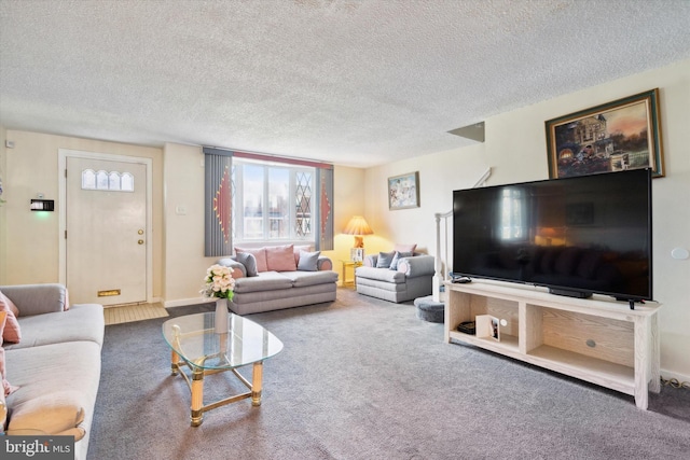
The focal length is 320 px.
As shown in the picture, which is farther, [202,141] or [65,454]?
[202,141]

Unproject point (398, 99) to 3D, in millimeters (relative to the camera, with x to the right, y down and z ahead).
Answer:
(494, -1208, 2992)

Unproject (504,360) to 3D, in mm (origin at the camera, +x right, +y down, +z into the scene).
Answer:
(1315, 1079, 2674)

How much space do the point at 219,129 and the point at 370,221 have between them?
11.4ft

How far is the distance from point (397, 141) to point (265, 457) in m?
3.90

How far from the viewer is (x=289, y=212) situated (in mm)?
5848

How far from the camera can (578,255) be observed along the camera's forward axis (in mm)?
2279

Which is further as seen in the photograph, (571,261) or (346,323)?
(346,323)

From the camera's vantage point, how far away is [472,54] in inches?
86.4

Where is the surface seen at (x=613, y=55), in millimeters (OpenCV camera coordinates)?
(1824, -1184, 2191)

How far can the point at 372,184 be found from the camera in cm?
644

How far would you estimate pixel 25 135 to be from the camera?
12.8ft

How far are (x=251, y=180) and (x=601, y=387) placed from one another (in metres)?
5.02

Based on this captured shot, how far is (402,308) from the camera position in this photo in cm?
434

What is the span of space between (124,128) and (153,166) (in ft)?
3.28

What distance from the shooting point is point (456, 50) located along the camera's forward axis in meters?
2.13

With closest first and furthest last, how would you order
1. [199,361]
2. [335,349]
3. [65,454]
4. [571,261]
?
[65,454]
[199,361]
[571,261]
[335,349]

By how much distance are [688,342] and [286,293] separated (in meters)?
3.78

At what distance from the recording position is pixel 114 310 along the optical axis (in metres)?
4.27

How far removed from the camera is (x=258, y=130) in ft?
12.9

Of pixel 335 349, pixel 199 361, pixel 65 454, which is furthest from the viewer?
pixel 335 349

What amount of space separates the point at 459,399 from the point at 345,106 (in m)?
2.63

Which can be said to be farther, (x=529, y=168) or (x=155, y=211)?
(x=155, y=211)
